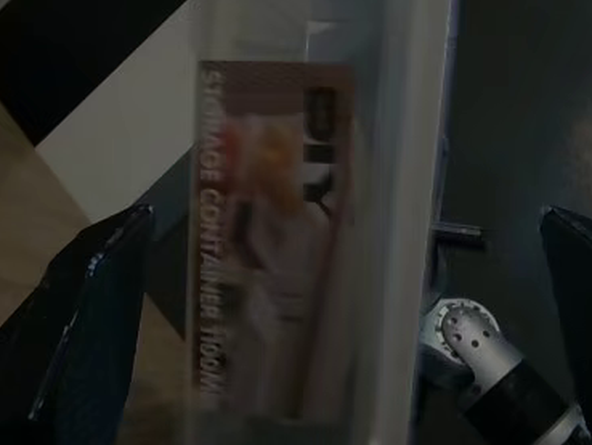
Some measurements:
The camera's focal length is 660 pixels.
Check: point 124,240 nearer than 4.9 cm to camera?
No

Depth to point 21,2, please. Give it in cm. Roughly is fine.
Maybe 82 cm.

Tell me whether point 486,355 is closer to the camera than point 37,408.
No

Looking at this photo, is point 467,330 or point 563,261 farther from where the picture was taken?
point 467,330

What's the length of the vector from point 563,261 to point 486,355 (cm)? Roughly is fine.
My estimate is 31 cm.

